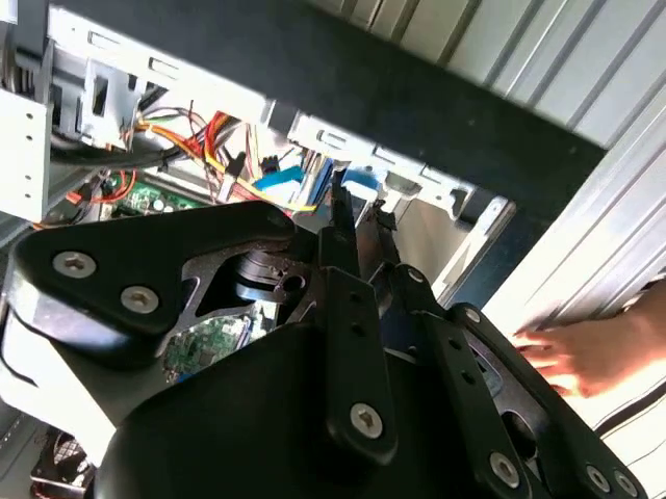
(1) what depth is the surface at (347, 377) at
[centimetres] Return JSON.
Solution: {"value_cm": 7.0}
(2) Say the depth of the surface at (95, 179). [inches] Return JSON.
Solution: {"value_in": 12.9}
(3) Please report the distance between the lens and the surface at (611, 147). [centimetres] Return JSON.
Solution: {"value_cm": 34.1}
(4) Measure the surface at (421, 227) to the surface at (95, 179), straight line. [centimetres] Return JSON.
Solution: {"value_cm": 26.2}
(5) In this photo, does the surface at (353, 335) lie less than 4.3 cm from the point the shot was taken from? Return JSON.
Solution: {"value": false}
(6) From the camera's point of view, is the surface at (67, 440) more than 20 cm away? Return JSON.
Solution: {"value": true}
